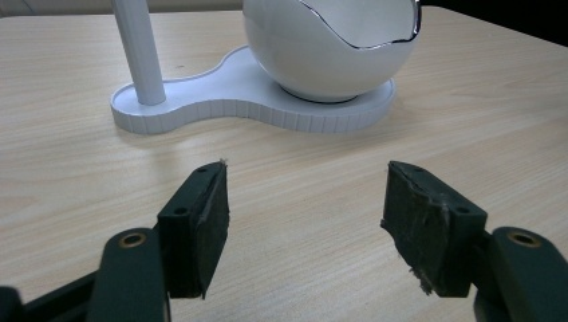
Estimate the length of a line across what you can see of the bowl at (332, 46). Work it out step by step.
Real size ≈ 11.3 cm
Edges: (252, 51), (410, 51)
Apparent size = 410 - 252 = 158 px
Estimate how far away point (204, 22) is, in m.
0.421
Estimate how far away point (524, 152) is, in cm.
23.5
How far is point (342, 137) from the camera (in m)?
0.227
